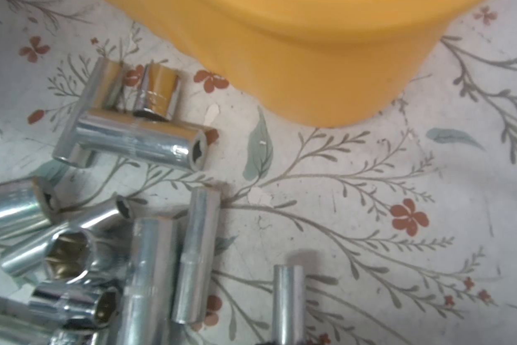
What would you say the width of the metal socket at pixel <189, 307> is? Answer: 12 mm
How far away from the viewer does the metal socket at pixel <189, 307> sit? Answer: 103 mm
